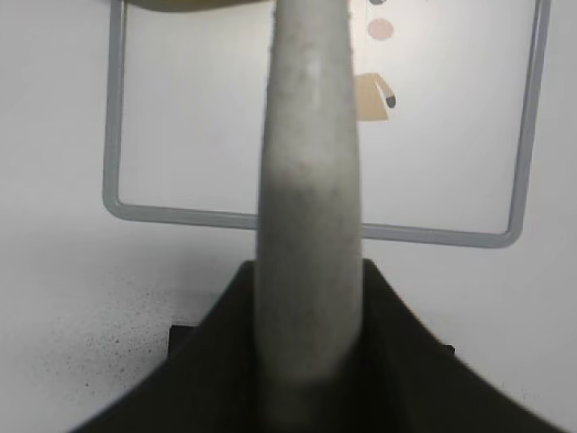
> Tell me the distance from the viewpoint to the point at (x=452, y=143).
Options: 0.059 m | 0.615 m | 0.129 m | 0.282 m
0.282 m
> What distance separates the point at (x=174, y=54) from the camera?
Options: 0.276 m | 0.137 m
0.276 m
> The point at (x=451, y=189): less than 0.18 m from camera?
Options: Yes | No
No
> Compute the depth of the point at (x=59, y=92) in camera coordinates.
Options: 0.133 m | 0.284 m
0.284 m
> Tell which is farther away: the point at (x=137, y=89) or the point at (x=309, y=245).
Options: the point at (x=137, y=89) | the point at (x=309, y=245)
the point at (x=137, y=89)
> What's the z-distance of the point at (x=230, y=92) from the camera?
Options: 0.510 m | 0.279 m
0.279 m
